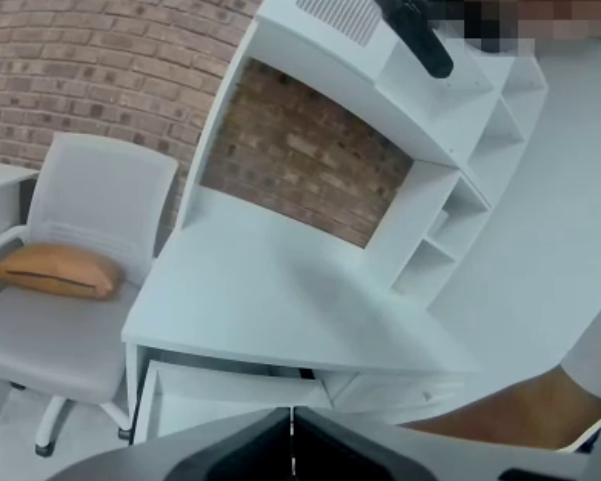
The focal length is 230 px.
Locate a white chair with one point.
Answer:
(69, 323)

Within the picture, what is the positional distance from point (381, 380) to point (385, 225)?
2.102 feet

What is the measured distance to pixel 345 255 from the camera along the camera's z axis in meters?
0.940

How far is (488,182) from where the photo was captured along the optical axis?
82.4 cm

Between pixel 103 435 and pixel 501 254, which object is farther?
pixel 501 254

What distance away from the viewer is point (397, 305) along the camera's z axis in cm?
75.4

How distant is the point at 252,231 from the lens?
2.460 feet

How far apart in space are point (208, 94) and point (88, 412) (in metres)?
1.199

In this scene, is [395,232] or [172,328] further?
[395,232]

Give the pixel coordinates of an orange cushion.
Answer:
(56, 268)

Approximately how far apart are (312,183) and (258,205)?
8.51 inches

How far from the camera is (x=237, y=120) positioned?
29.06 inches

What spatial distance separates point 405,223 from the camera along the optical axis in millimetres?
825

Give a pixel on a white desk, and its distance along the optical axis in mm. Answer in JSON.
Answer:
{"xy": [278, 301], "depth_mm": 435}

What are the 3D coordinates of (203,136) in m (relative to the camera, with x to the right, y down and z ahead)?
(-0.198, -0.228, 0.471)

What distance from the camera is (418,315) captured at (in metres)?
0.781

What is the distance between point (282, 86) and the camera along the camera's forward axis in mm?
736

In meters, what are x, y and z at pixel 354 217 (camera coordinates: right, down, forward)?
(0.228, -0.102, 1.003)

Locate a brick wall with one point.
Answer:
(29, 46)

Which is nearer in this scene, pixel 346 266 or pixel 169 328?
pixel 169 328

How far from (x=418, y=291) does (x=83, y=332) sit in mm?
1193
